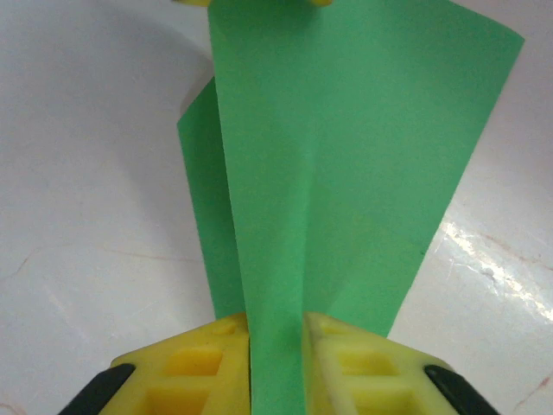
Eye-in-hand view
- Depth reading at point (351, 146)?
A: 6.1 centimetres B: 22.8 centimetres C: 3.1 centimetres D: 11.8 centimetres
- D
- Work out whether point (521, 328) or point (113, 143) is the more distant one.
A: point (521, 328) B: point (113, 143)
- B
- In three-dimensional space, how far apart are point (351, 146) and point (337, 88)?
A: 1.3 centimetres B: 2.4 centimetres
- B
